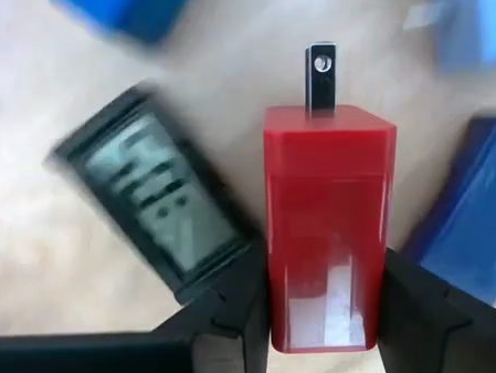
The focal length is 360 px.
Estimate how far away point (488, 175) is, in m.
0.113
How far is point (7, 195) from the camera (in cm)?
11.8
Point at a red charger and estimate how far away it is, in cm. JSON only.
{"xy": [325, 209], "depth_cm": 7.4}
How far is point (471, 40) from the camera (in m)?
0.096
